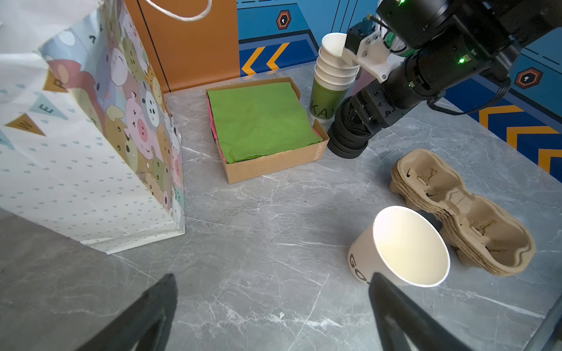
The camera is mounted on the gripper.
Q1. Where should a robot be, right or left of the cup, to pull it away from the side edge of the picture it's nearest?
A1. left

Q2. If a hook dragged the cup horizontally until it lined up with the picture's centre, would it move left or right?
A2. left

